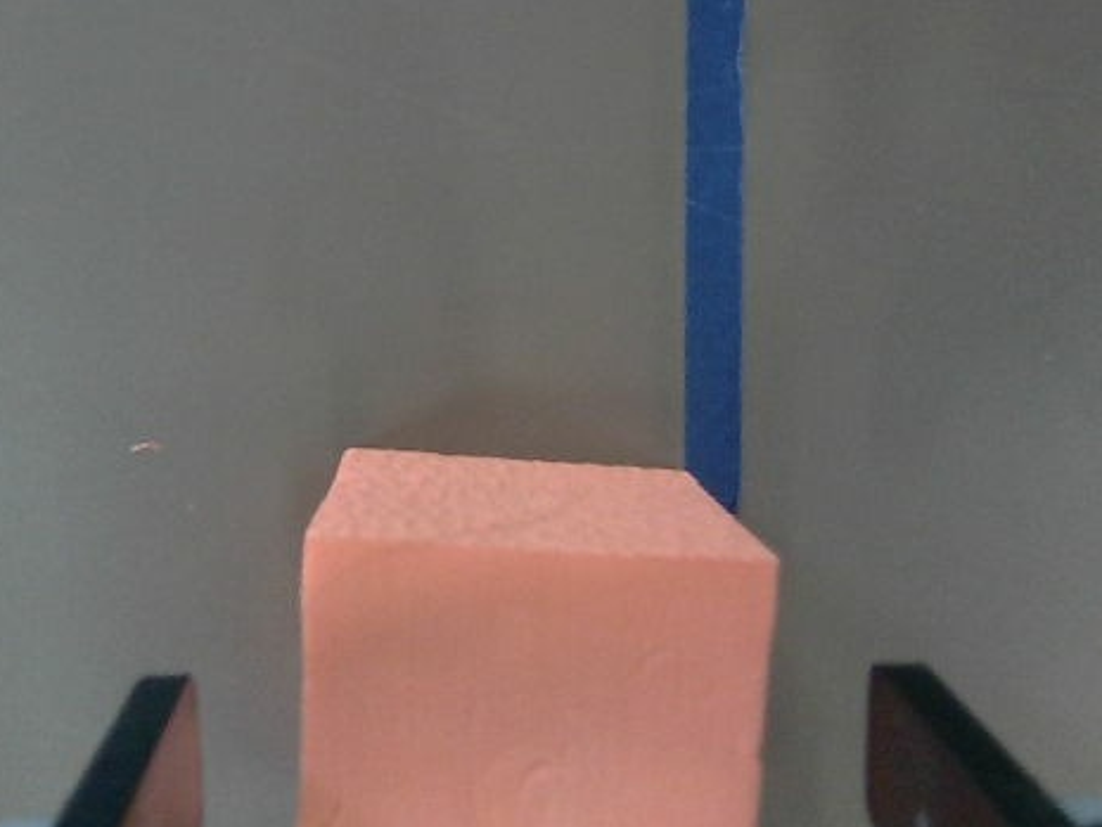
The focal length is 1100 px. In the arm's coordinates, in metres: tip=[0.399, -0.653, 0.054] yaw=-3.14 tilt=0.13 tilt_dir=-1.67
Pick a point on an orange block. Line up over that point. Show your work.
Orange block: at (536, 638)
Going straight down, the gripper lands at: (525, 696)
Offset right in the image ≈ -0.001 m
Offset up in the image ≈ 0.017 m
Image right, in the arm's axes = (cos(yaw), sin(yaw)) = (cos(-3.14), sin(-3.14)) = (-1.000, -0.002)
Image up, in the arm's axes = (-sin(yaw), cos(yaw)) = (0.002, -1.000)
Move = offset right × image right + offset up × image up = -0.001 × (-1.000, -0.002) + 0.017 × (0.002, -1.000) = (0.001, -0.017) m
Goal = tip + move = (0.399, -0.653) + (0.001, -0.017) = (0.400, -0.670) m
Distance to move = √(0.001² + (-0.017)²) = 0.017 m
Already lined up (within 0.02 m)? 0.017 < 0.02, so yes
